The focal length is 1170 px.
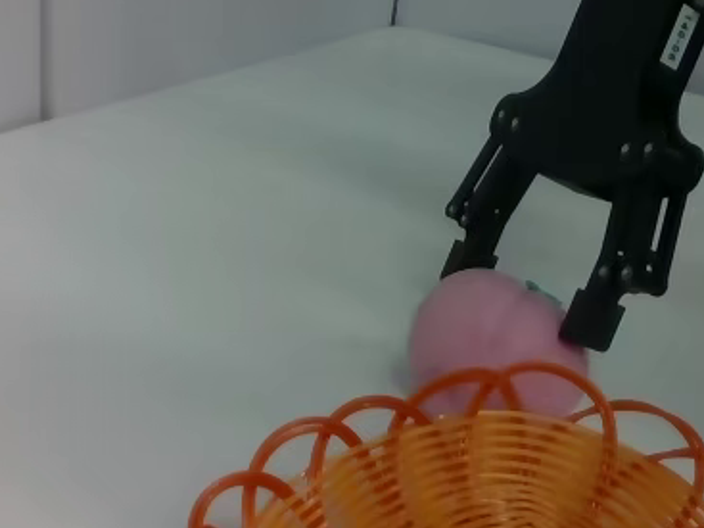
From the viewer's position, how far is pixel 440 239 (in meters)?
0.549

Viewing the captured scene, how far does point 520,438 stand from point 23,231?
0.261 meters

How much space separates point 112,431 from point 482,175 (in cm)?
15.3

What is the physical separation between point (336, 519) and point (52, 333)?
16.8 centimetres

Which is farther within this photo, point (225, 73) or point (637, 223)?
point (225, 73)

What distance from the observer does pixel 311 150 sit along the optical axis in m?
0.643

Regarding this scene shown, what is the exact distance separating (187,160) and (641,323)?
0.825 ft

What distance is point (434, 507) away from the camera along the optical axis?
1.065ft

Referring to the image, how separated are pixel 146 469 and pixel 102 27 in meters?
0.350

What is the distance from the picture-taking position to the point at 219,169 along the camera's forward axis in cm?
60.1

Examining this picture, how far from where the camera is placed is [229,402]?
0.399m

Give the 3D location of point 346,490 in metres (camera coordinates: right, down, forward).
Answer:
(-0.002, 0.061, 0.312)

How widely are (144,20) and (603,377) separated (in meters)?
0.361

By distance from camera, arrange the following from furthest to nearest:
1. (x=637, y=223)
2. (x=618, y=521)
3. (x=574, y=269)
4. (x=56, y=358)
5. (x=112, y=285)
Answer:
(x=574, y=269) → (x=112, y=285) → (x=56, y=358) → (x=637, y=223) → (x=618, y=521)

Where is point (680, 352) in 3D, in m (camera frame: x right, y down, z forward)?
(0.132, 0.035, 0.467)

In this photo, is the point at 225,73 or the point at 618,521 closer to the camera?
the point at 618,521

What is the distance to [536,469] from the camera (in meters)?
0.340

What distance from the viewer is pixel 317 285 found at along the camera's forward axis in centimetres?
49.1

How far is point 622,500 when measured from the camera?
33.5 centimetres

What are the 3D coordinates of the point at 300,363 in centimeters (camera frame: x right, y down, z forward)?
(-1.9, 3.7, 42.9)

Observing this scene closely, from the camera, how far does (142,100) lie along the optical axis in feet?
2.262

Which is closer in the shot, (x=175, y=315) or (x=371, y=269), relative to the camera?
(x=175, y=315)

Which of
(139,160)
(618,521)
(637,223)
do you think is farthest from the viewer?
(139,160)
